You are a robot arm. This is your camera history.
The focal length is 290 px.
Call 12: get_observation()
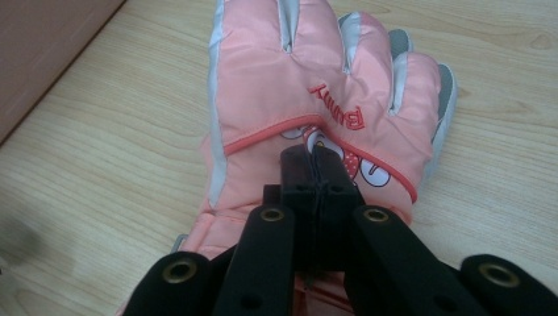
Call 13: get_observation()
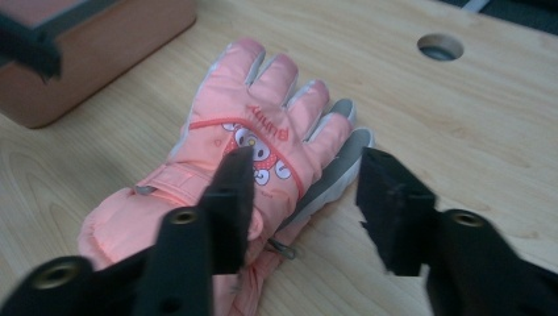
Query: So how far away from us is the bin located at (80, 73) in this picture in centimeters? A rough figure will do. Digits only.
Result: 30
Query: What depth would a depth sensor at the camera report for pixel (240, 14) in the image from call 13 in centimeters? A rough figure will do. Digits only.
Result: 39
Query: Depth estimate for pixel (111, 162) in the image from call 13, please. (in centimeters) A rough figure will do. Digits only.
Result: 27
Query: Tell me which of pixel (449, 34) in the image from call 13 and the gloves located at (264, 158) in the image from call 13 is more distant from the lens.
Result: pixel (449, 34) in the image from call 13
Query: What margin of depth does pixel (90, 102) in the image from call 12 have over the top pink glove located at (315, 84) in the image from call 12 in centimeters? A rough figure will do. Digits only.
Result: 11
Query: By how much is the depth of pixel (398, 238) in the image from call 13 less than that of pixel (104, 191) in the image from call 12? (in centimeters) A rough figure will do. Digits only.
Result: 11
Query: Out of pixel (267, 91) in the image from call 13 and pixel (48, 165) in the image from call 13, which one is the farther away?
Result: pixel (48, 165) in the image from call 13
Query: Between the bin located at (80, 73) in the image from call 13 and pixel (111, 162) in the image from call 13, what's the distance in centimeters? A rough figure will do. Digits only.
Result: 11
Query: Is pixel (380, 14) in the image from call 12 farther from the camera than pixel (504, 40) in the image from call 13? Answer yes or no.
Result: No.
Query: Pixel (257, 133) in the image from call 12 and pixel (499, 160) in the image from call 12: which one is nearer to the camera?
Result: pixel (257, 133) in the image from call 12
